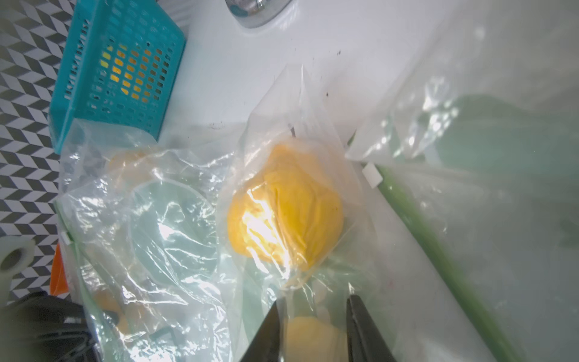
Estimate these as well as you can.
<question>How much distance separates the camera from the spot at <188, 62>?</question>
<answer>31.7 centimeters</answer>
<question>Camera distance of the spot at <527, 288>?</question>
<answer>9.0 centimeters</answer>
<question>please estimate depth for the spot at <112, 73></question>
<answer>26.6 centimeters</answer>
